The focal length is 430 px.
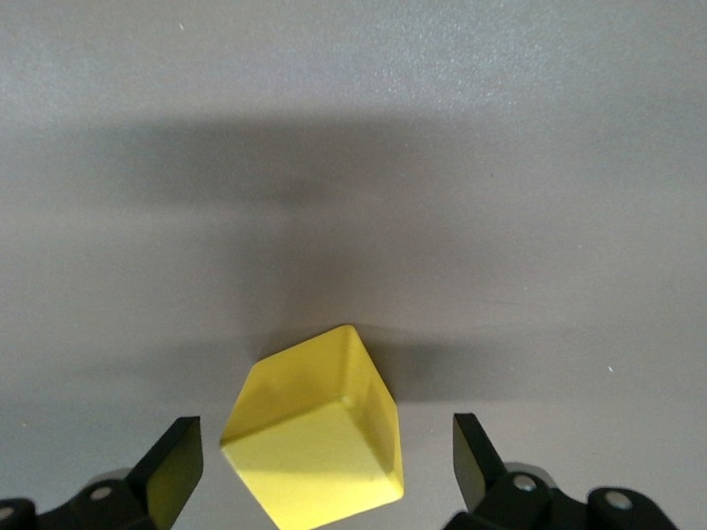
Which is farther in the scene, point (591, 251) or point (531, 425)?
point (531, 425)

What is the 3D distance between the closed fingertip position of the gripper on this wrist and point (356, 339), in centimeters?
3.3

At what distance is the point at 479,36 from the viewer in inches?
5.55

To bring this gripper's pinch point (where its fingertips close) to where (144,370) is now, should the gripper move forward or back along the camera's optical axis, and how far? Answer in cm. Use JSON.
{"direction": "forward", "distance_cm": 2.6}

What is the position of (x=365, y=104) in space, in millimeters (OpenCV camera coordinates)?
(3, -57, 149)

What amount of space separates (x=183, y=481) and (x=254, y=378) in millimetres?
43

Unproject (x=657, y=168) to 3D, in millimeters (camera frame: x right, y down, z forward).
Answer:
(109, -36, 154)

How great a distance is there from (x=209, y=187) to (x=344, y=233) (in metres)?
0.054

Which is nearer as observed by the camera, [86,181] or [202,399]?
[86,181]

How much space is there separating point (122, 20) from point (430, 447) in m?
0.211

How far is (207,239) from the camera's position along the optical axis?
0.168 m

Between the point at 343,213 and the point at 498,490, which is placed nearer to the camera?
the point at 498,490

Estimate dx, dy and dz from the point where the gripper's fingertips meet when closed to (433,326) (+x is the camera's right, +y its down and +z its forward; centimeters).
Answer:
(4.3, -3.5, 1.4)

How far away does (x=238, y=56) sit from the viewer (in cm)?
14.5

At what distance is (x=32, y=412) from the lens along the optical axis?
0.200 meters

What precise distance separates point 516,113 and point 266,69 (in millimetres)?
88

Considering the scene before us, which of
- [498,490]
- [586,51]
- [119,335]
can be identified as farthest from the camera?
[119,335]

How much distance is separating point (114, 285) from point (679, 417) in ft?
0.832

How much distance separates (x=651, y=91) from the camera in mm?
145

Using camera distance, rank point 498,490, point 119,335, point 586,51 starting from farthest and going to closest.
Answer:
point 119,335, point 586,51, point 498,490

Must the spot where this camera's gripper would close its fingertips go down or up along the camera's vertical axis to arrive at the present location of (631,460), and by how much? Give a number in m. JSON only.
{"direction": "down", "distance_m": 0.032}

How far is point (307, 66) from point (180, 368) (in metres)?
0.136

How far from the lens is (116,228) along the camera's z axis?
168 millimetres

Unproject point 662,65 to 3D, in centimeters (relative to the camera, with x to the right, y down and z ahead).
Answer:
(10.3, -6.7, 14.2)

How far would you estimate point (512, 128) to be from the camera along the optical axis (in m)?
0.150

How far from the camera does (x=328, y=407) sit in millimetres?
130

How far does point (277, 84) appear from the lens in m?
0.148
